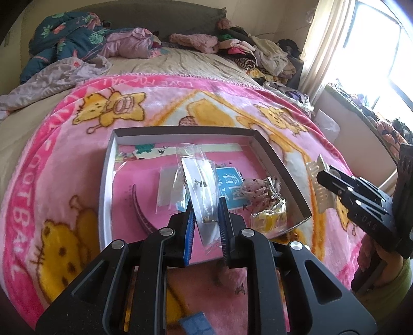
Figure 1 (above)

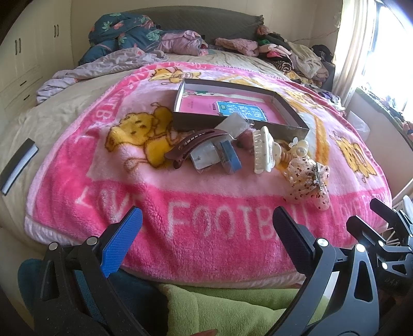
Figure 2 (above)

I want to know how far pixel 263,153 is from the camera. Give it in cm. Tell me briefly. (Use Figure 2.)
Roughly 24.0 centimeters.
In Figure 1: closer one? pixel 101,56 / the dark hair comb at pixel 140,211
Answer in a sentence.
The closer one is the dark hair comb at pixel 140,211.
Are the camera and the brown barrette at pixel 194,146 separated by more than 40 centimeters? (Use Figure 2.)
nope
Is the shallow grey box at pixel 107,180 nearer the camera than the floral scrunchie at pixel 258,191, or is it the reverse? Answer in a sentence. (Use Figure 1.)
The shallow grey box is closest.
